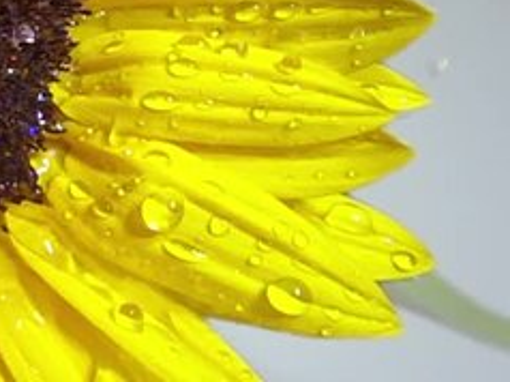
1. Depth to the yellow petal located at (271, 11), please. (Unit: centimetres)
Maybe 36.6 cm.
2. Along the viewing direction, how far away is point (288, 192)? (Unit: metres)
0.371 m or so.
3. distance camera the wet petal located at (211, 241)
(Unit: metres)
Depth: 0.365 m.
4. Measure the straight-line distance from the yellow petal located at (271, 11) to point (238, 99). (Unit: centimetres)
Around 1.2 cm, point to point.
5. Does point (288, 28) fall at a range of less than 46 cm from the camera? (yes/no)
yes
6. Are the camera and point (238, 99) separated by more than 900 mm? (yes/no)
no
